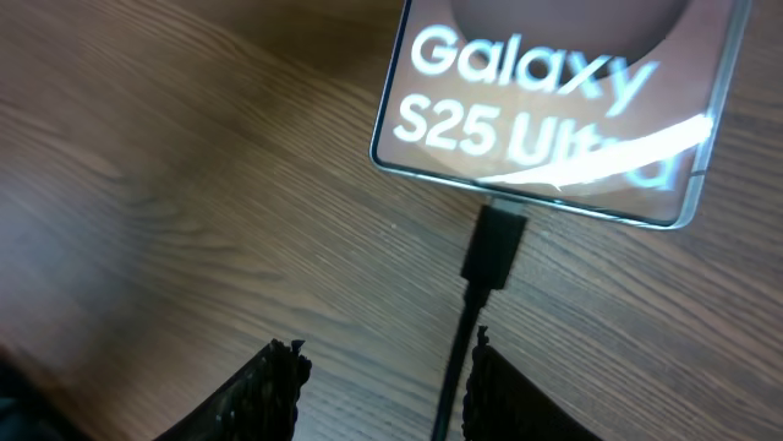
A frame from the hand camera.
wrist frame vert delta from the gripper axis to the phone at [553, 102]: 57 mm up
sideways move to the phone at [553, 102]: 40 mm right
camera range to the phone at [553, 102]: 96 mm
